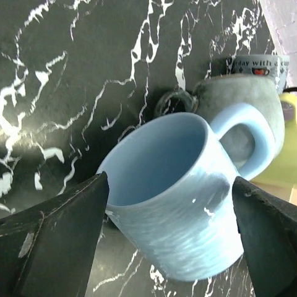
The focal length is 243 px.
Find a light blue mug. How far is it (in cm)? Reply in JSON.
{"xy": [176, 210], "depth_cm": 12.4}
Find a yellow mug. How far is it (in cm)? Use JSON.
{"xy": [293, 155], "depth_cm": 25.5}
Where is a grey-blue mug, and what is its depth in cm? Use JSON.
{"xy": [237, 107], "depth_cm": 16.9}
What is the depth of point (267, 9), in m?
0.41
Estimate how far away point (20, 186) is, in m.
0.15
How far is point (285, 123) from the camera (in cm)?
27.1
